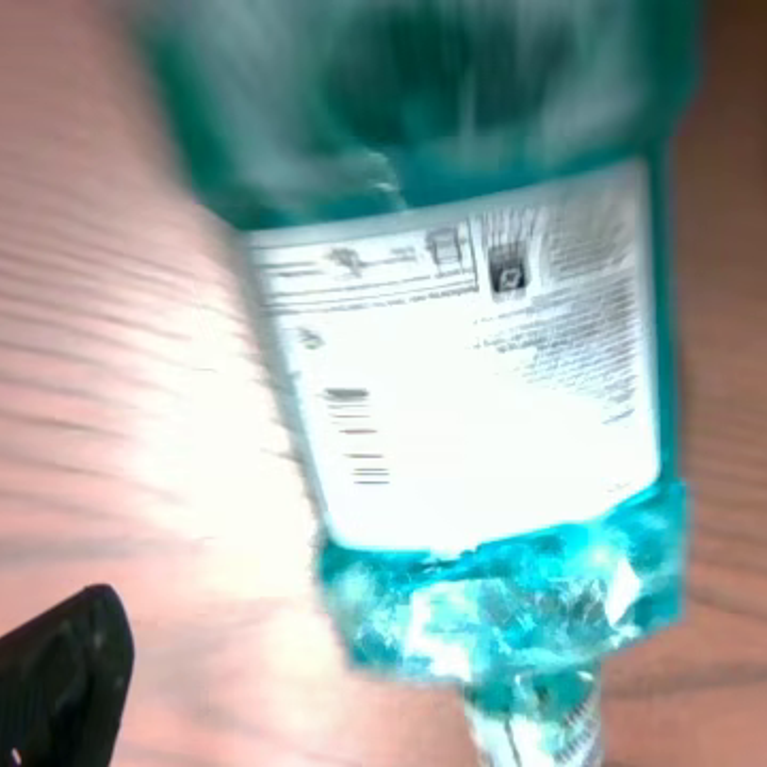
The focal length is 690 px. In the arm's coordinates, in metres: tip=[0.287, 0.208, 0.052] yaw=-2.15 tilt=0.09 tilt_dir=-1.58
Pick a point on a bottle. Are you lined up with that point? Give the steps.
Bottle: at (425, 137)
Spot straight below the gripper: (446, 524)
Offset right in the picture ≈ -0.003 m
Offset up in the picture ≈ 0.064 m
Picture right, in the arm's axes = (cos(yaw), sin(yaw)) = (cos(-2.15), sin(-2.15)) = (-0.547, -0.837)
Picture up, in the arm's axes = (-sin(yaw), cos(yaw)) = (0.837, -0.547)
Move = offset right × picture right + offset up × picture up = -0.003 × (-0.547, -0.837) + 0.064 × (0.837, -0.547) = (0.055, -0.032) m
Goal = tip + move = (0.287, 0.208) + (0.055, -0.032) = (0.342, 0.176) m
Length of the move = √(0.055² + (-0.032)²) = 0.064 m
Lined up (within 0.02 m)? 0.064 ≥ 0.02, so no
